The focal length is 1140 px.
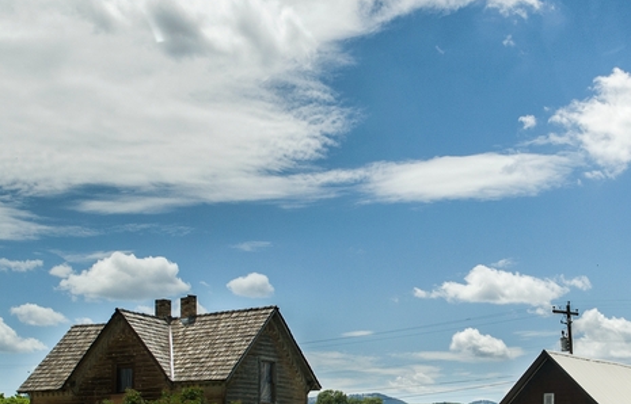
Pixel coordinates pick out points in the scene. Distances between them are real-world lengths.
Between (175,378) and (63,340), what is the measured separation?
8117mm

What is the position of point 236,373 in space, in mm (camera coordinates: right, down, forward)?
(-3172, 6930, 45769)

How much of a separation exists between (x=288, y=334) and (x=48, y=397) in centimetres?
1088

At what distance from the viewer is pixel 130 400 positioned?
138 feet

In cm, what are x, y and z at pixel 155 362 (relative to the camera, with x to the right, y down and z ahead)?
(-659, 663, 4660)

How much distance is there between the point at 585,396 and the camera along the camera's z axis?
44993mm

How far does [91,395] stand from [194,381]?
17.8ft

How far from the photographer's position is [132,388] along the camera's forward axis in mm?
46668

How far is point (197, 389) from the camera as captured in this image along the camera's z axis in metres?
42.3

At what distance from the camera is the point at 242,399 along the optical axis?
46229mm

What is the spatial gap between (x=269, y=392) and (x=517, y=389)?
10323mm

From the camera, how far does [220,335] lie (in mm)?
48156

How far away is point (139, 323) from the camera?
4823 centimetres

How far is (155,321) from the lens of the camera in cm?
4964

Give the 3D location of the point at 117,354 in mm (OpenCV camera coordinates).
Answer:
(-8392, 6474, 47834)

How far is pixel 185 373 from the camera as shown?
46.3 m
